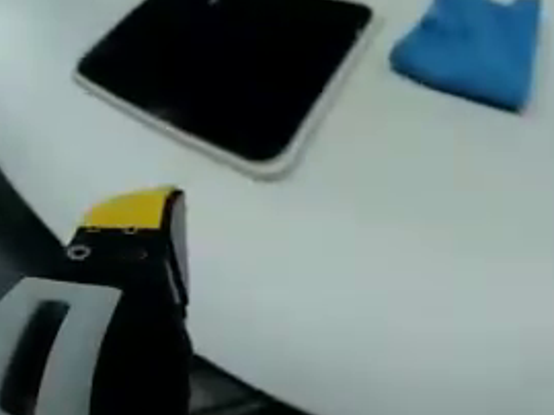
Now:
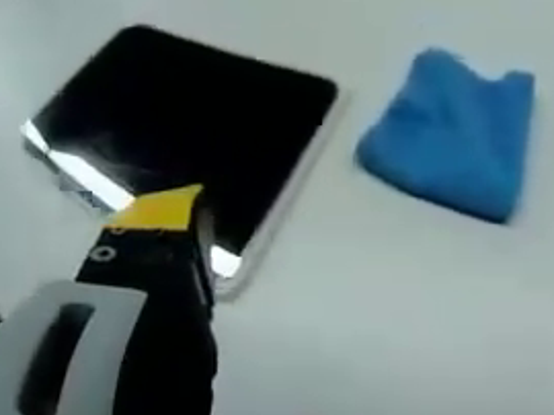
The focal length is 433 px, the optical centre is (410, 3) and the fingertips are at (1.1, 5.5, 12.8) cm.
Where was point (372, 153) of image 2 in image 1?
[402, 58]
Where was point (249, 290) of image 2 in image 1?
[295, 172]
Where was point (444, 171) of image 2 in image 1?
[463, 71]
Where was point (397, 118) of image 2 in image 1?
[423, 31]
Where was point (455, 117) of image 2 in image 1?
[473, 31]
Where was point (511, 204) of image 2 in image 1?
[523, 97]
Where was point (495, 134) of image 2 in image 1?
[507, 43]
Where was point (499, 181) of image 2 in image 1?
[512, 79]
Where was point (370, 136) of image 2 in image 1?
[400, 46]
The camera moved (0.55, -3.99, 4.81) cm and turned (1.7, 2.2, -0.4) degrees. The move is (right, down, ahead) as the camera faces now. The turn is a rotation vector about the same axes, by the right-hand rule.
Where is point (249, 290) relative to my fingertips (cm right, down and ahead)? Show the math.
Match in image 1: (295, 172)
Lens distortion: too large to triangulate
Estimated depth ≈ 16.9 cm
Right of the camera ≈ -8.0 cm
Down from the camera ≈ 14.2 cm
From the fingertips = (right, down, depth) − fingertips = (-8.0, 14.2, 16.9) − (1.1, 5.5, 12.8) = (-9.1, 8.7, 4.1) cm
If I closed now, would that point be between the fingertips? no
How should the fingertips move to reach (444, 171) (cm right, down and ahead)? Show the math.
Match in image 1: (463, 71)
Lens distortion: too large to triangulate
Estimated depth ≈ 21.8 cm
Right of the camera ≈ 1.8 cm
Down from the camera ≈ 8.9 cm
From the fingertips = (right, down, depth) − fingertips = (1.8, 8.9, 21.8) − (1.1, 5.5, 12.8) = (0.7, 3.4, 9.0) cm
If I closed now, would that point be between the fingertips? no
